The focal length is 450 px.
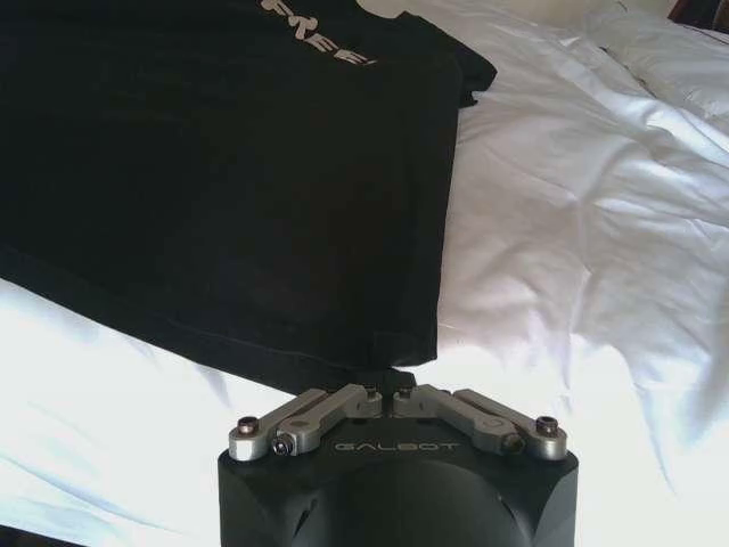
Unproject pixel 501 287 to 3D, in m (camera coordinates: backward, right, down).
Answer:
(-0.294, 0.094, 0.007)

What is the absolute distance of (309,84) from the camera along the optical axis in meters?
0.424

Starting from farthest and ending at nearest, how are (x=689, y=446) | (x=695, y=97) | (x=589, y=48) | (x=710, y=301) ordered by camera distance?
(x=589, y=48) → (x=695, y=97) → (x=710, y=301) → (x=689, y=446)

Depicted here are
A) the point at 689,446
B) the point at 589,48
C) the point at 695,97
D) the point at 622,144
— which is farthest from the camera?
the point at 589,48

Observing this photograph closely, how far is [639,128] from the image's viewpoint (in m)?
0.673

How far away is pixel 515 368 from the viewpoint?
264mm

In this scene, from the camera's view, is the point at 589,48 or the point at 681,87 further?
the point at 589,48

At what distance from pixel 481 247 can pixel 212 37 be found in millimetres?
357

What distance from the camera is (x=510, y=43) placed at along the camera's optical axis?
85.5cm

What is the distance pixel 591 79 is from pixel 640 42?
16.23 inches

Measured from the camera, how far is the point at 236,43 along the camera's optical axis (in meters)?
0.462

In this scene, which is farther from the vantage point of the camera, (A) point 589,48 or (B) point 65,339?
(A) point 589,48

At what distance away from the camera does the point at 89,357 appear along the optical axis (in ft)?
0.712

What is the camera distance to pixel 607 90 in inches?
29.67

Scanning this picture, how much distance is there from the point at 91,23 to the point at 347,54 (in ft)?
0.887

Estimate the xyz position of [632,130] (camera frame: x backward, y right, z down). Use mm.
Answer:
(-649, 401, -215)

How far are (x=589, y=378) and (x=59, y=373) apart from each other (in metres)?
0.292

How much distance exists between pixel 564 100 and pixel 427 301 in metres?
0.548

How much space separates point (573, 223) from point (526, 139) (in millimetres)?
133

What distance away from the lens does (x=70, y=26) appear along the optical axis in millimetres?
392

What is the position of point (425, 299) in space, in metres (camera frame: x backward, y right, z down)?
(-0.272, 0.040, 0.014)

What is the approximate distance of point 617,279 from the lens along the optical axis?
1.064 feet

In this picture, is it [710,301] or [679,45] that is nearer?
[710,301]
